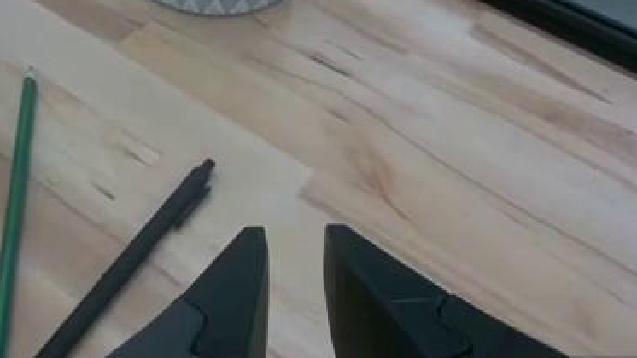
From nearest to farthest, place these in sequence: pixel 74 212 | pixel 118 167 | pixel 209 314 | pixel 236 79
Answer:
pixel 209 314, pixel 74 212, pixel 118 167, pixel 236 79

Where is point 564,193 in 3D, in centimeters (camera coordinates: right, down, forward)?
(13.9, 0.8, 34.0)

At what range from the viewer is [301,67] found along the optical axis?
1.172ft

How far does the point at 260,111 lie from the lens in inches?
12.87

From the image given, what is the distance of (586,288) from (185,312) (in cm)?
28.0

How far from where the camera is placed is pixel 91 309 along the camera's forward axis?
0.752 ft

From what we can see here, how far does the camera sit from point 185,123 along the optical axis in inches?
12.16

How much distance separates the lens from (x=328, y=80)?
355 mm

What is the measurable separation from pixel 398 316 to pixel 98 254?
8.36 inches

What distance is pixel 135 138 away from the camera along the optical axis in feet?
0.966

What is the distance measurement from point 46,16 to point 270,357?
10.14 inches

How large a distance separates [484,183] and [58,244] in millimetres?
231

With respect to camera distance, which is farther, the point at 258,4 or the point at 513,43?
the point at 513,43

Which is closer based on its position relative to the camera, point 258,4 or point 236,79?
point 236,79

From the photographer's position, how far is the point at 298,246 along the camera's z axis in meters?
0.279

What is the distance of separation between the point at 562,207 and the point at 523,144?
4.6cm

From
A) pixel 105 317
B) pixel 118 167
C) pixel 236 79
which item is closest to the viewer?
pixel 105 317

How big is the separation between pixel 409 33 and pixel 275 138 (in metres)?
0.148

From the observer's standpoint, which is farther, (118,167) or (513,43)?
(513,43)

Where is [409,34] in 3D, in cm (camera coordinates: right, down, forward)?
(6.3, -10.3, 40.2)

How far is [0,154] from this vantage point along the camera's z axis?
10.59 inches

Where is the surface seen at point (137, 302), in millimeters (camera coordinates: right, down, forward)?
(-81, 55, 242)

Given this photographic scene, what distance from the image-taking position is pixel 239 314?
69mm
